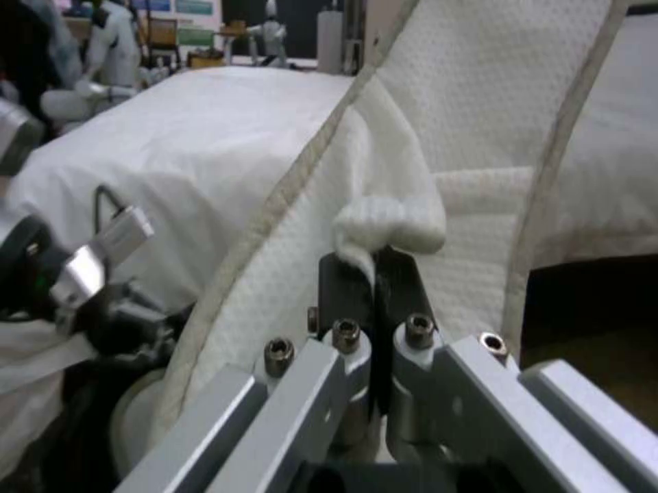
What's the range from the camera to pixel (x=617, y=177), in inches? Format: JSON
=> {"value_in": 28.3}
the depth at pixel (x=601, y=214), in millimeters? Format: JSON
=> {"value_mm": 721}
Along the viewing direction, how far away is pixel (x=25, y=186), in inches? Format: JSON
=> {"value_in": 17.7}
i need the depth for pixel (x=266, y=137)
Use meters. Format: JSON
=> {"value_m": 0.576}
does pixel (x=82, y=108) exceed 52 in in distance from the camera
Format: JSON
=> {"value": true}
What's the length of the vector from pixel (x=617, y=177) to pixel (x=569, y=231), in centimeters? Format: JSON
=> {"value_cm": 14.2}
